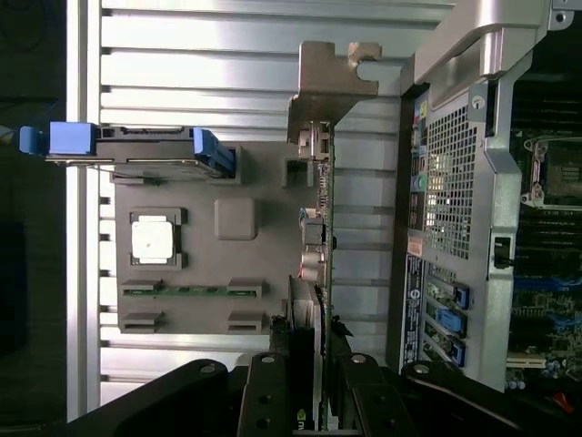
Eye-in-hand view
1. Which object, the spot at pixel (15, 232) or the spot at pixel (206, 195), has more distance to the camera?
The spot at pixel (15, 232)
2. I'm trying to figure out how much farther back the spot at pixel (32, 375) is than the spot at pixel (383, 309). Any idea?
91.6 cm
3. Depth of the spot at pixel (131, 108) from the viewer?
38.5 cm
